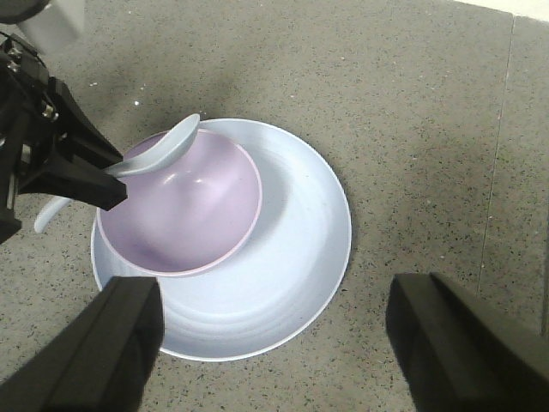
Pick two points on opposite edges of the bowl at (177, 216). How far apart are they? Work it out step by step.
True span ≈ 13.1 cm
Edge pixels: (116, 255), (256, 167)
Span in pixels = √((256 − 116)² + (255 − 167)²) = 165 px
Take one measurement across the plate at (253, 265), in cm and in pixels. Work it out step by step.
True span ≈ 21.2 cm
Edge pixels: (228, 359), (290, 133)
Span in pixels = √((290 − 228)² + (359 − 133)²) = 234 px
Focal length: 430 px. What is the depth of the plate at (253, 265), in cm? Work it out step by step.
Depth = focal length × true span / span in pixels = 430 × 21.2 / 234 = 39.0 cm
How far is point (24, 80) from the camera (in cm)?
24.4
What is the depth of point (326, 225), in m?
0.391
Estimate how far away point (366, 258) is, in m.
0.389
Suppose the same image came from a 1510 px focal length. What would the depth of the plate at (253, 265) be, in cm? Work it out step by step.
Depth = focal length × true span / span in pixels = 1510 × 21.2 / 234 = 136.8 cm
